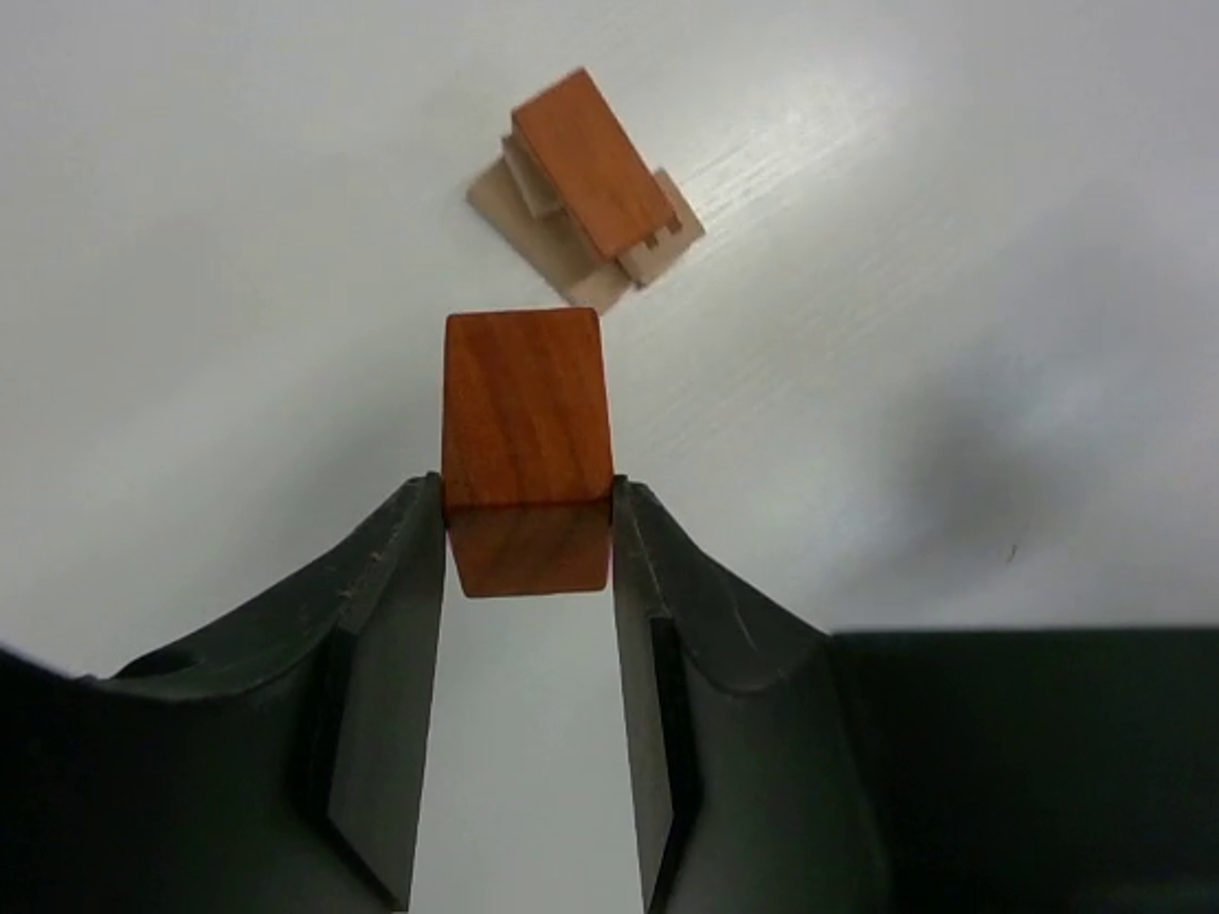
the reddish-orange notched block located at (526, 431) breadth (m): 0.029
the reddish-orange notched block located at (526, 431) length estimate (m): 0.053
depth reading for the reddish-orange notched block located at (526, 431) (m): 0.149
